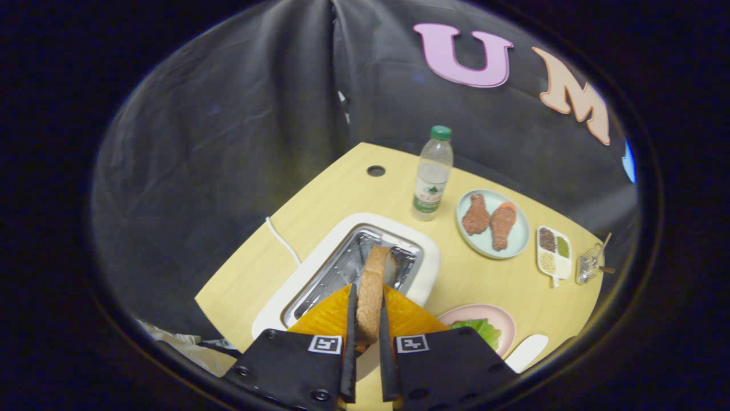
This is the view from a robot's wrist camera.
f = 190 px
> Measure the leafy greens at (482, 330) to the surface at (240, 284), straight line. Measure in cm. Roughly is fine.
45 centimetres
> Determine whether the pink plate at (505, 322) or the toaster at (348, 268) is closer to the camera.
the toaster
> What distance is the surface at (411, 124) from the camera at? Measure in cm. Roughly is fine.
55 centimetres
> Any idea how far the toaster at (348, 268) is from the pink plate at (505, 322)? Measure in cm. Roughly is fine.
31 centimetres
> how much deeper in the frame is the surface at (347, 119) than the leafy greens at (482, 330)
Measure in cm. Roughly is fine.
41 centimetres
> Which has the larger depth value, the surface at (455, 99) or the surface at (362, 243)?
the surface at (455, 99)
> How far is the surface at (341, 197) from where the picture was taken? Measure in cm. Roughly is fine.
45 centimetres
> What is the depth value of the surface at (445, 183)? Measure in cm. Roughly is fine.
31 centimetres
